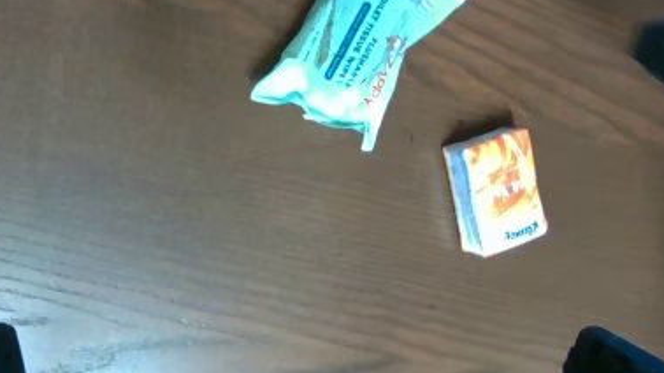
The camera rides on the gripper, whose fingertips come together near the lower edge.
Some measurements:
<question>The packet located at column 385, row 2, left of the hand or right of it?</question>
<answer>right</answer>
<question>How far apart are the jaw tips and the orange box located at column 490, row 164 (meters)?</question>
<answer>0.297</answer>
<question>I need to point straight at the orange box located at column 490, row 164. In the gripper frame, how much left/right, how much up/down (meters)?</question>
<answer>right: 0.127 / down: 0.092</answer>
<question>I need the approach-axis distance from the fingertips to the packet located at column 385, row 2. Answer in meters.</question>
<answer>0.259</answer>
